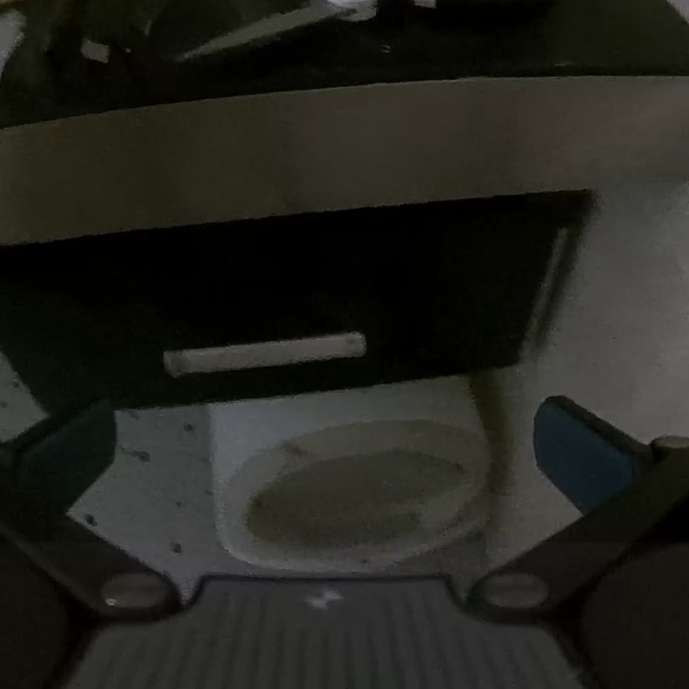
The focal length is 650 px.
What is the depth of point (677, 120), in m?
0.275
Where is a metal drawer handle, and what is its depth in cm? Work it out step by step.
Position in the image: (342, 345)
Endpoints: (164, 364), (365, 343)
Span in pixels = √((365 - 164)² + (364 - 343)²) = 202 px
Physical span ≈ 14.2 cm
Depth = focal length × physical span / span in pixels = 650 × 14.2 / 202 = 45.7 cm
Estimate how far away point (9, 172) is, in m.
0.249
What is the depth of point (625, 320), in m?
0.400
